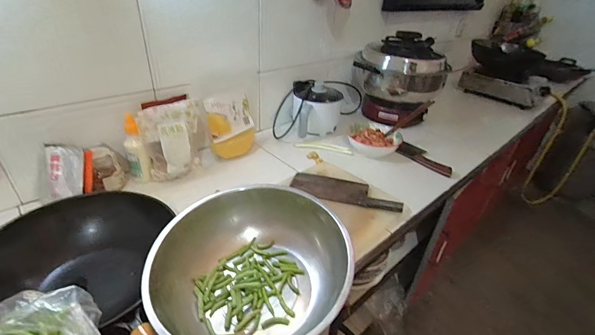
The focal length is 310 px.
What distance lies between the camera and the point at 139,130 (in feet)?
2.368

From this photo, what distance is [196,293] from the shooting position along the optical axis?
1.716 feet

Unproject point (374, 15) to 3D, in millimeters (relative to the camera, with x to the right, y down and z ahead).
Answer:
(327, -641, 1299)

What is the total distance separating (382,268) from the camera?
901 millimetres

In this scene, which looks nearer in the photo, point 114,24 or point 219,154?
point 114,24

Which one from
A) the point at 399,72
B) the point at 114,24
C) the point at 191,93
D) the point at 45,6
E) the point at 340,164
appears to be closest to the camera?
the point at 45,6

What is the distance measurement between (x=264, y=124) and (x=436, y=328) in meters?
1.042

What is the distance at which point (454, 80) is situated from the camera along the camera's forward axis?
1854 mm

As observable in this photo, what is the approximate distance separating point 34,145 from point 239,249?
51.6 centimetres

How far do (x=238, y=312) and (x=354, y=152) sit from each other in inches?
25.25

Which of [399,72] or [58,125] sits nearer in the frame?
[58,125]

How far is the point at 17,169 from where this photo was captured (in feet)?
2.166

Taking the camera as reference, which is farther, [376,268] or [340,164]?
[340,164]

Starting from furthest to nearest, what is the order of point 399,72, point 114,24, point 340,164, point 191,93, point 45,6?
point 399,72, point 340,164, point 191,93, point 114,24, point 45,6

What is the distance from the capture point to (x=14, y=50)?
59.5cm

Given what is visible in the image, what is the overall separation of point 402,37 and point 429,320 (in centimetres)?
109.3

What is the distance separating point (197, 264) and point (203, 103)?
418 millimetres

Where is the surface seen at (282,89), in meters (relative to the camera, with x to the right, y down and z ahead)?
(-0.052, -0.276, 1.084)

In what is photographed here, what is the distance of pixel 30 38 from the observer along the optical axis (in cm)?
60.5

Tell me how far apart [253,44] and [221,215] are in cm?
54.2

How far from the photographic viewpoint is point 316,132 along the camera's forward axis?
1.051m

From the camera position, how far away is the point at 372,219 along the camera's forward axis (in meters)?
0.702

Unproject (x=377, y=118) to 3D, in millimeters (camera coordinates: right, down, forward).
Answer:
(311, -188, 1191)
